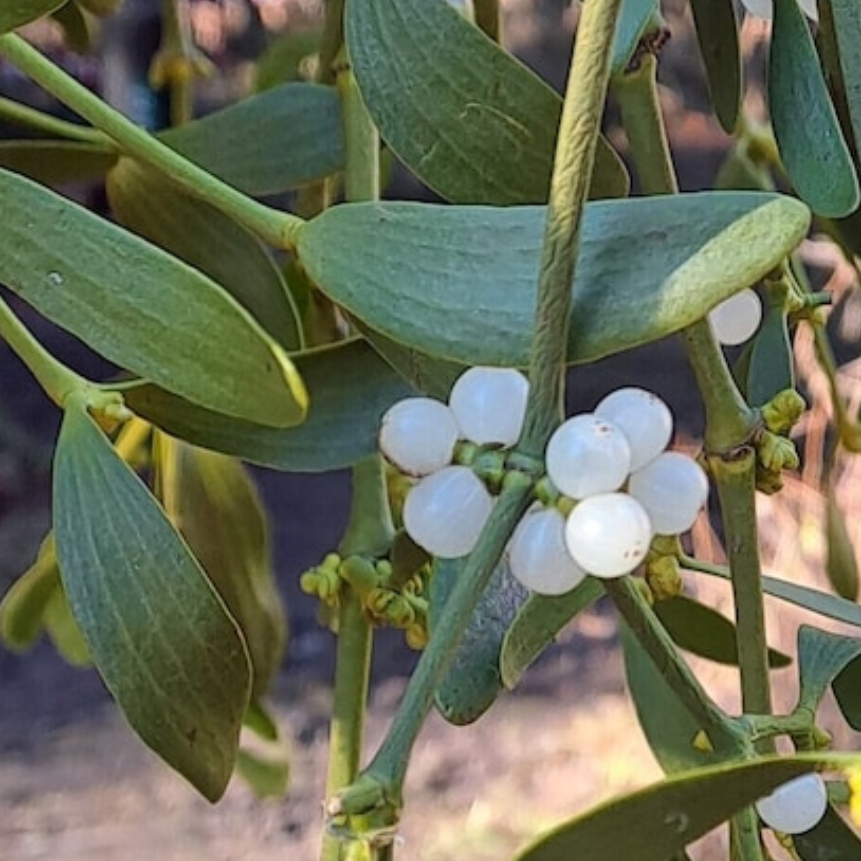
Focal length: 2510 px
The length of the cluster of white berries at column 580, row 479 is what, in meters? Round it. 0.03 meters end to end.
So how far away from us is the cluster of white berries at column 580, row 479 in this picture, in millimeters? Close to 236 millimeters.
